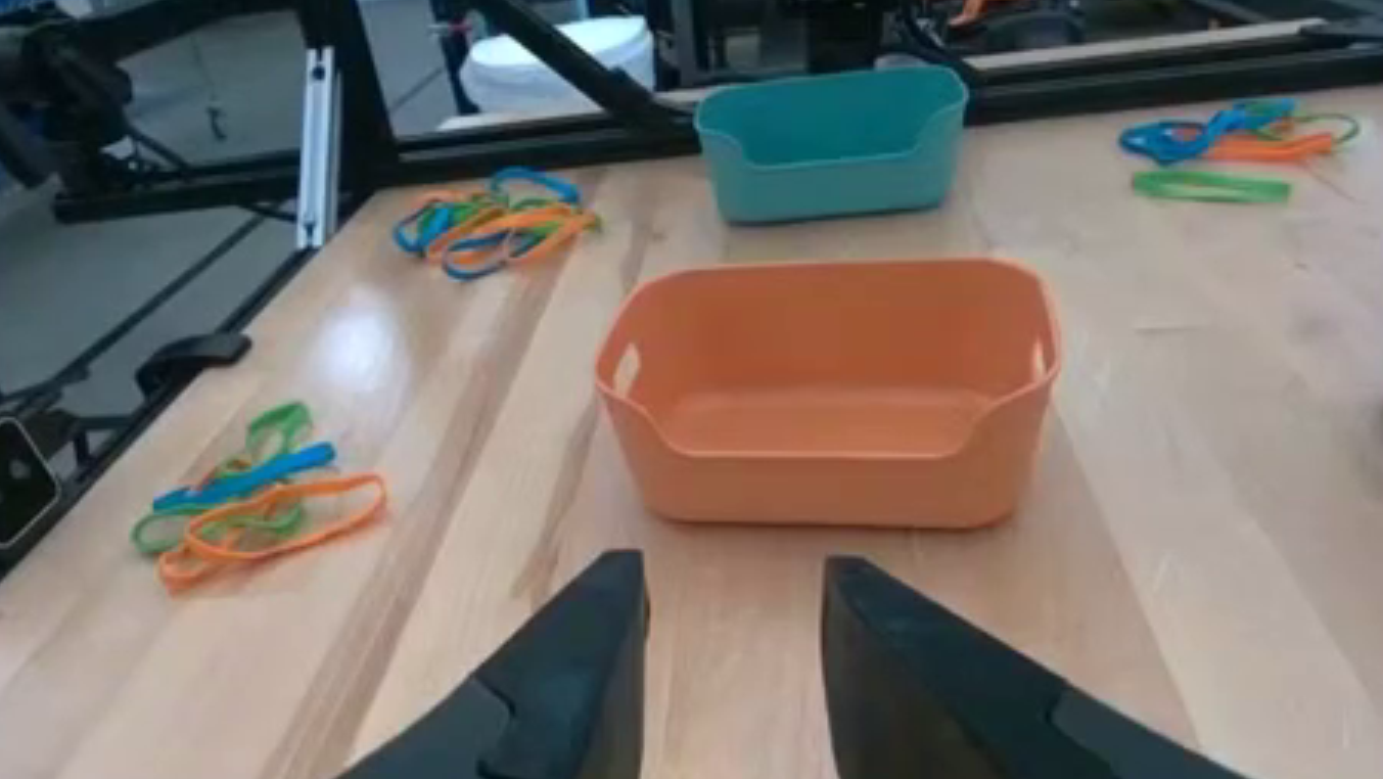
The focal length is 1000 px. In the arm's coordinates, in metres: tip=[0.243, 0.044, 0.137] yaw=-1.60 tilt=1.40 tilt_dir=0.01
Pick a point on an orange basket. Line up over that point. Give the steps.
Orange basket: at (829, 391)
Going straight down, the gripper lands: below the picture
Error right in the picture: about 0.039 m
Error up in the picture: about 0.276 m
Picture right, in the arm's axes = (cos(yaw), sin(yaw)) = (cos(-1.60), sin(-1.60)) = (-0.029, -1.000)
Picture up, in the arm's axes = (-sin(yaw), cos(yaw)) = (1.000, -0.029)
Move = error right * picture right + error up * picture up = 0.039 * (-0.029, -1.000) + 0.276 * (1.000, -0.029) = (0.275, -0.047) m
New position = tip + move = (0.243, 0.044) + (0.275, -0.047) = (0.518, -0.003) m
Length of the move = sqrt(0.275^2 + (-0.047)^2) = 0.279 m
Lined up to begin with (within 0.02 m)? 0.279 >= 0.02, so no
